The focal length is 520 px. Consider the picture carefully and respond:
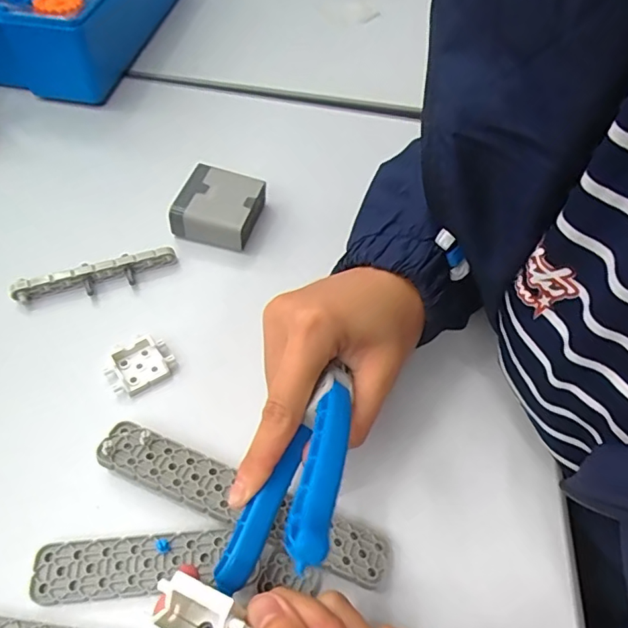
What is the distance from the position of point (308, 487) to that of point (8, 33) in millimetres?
413

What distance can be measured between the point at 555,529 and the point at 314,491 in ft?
0.50

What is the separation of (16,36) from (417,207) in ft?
1.10

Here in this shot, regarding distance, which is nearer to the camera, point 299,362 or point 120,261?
point 299,362

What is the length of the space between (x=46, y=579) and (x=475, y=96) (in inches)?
10.96

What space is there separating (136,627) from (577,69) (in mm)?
282

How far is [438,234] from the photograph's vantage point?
0.877ft

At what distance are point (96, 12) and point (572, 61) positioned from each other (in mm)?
364

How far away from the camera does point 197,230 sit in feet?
1.13

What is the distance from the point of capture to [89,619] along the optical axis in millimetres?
227

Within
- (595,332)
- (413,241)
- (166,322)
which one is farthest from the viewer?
(166,322)

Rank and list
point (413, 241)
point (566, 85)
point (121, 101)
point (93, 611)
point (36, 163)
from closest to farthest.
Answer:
point (566, 85) → point (93, 611) → point (413, 241) → point (36, 163) → point (121, 101)

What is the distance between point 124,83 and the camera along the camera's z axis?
449 mm

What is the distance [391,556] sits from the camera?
0.813ft

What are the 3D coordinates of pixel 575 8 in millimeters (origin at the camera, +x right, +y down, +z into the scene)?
(86, -100, 169)

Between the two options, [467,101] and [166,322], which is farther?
[166,322]

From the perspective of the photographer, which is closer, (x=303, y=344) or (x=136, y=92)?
(x=303, y=344)

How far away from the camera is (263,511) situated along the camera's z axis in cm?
22.7

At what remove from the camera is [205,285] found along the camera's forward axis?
13.32 inches

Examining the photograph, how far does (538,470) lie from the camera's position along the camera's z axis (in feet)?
0.93

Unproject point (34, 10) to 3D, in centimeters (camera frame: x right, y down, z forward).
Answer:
(-20.7, -22.4, 38.2)

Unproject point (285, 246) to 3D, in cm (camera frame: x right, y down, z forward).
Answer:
(-2.0, -4.9, 37.0)

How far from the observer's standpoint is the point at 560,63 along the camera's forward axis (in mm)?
181
